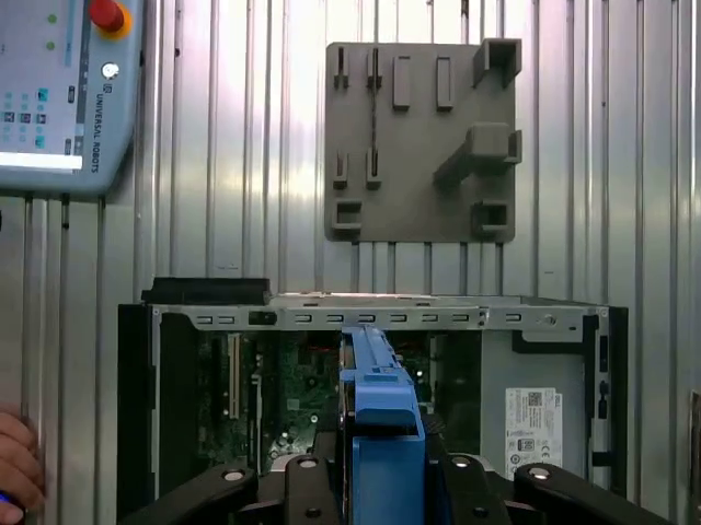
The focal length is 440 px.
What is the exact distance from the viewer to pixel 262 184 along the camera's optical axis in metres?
0.479

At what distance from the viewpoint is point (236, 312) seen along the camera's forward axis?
0.302m

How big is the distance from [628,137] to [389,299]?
0.333 m

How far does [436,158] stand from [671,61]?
0.973 ft

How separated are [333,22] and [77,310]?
0.427m

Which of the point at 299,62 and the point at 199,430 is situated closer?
the point at 199,430

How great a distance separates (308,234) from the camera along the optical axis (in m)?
0.479

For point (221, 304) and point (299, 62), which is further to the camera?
point (299, 62)

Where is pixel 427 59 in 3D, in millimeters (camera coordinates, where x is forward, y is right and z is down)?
(473, 87, -228)

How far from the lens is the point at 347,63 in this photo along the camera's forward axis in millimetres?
451

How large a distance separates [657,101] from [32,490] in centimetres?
80.2

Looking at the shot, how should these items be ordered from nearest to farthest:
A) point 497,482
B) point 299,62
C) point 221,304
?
point 497,482 < point 221,304 < point 299,62

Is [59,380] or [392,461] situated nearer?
[392,461]

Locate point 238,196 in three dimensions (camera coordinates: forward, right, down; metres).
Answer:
(0.478, -0.121, -0.078)

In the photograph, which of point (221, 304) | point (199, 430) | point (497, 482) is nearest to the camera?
point (497, 482)

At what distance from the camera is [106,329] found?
1.553 ft

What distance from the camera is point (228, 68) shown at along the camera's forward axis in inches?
18.90

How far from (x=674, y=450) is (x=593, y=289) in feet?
0.663

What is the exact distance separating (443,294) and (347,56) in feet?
0.896

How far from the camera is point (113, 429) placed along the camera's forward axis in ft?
1.546

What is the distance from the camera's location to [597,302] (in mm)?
483

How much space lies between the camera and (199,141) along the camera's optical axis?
47.9cm

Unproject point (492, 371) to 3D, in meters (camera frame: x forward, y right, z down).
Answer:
(0.321, 0.107, 0.077)
